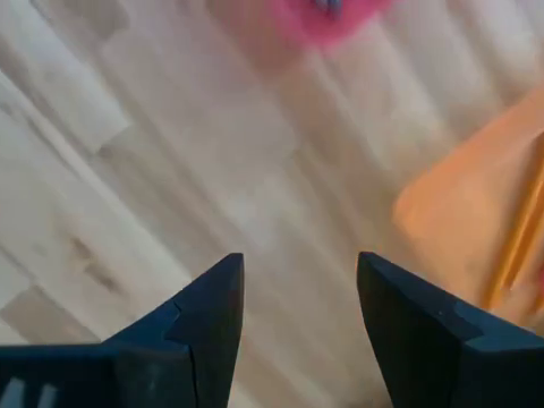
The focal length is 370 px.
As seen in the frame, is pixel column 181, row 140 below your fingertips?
nope
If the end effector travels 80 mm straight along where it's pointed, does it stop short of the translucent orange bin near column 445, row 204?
yep
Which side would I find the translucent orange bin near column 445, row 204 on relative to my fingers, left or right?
right
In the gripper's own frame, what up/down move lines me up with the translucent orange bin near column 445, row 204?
down 46 mm
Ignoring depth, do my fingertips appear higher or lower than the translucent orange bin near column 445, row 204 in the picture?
lower
